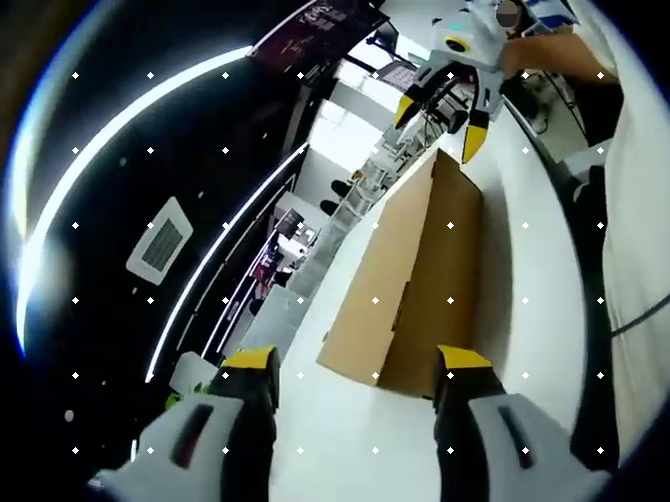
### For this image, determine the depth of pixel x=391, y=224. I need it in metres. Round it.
About 0.3 m.

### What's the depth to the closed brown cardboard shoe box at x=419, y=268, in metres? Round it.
About 0.2 m.

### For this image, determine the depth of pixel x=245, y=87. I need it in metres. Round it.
About 2.0 m.

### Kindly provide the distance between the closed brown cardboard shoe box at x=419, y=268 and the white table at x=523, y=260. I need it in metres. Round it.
About 0.1 m.

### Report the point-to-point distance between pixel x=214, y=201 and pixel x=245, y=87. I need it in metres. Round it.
About 1.8 m.

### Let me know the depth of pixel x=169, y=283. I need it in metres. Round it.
About 2.5 m.

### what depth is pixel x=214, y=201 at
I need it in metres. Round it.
About 3.0 m.

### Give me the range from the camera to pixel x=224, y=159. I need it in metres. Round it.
About 2.7 m.

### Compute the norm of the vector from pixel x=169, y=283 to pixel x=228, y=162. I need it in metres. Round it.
About 2.1 m.

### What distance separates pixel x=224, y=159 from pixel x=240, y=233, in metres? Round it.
About 2.4 m.

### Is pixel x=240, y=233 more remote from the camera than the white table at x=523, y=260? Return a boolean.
True

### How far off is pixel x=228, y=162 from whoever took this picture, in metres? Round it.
About 2.8 m.

